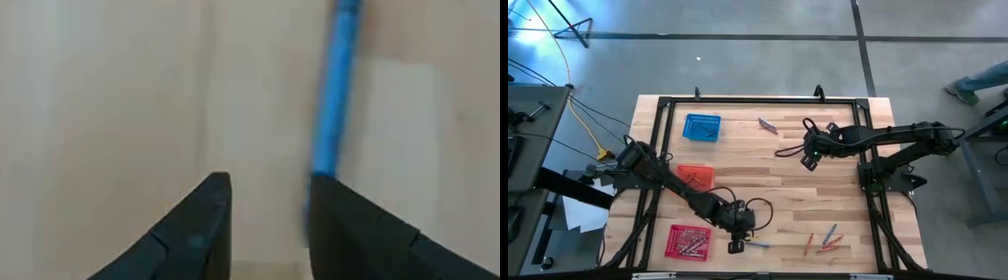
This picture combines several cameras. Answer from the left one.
Question: How far off are the gripper fingertips from the blue crayon at (x=333, y=77)?
1) 6.7 centimeters
2) 3.5 centimeters
Answer: 1) 6.7 centimeters

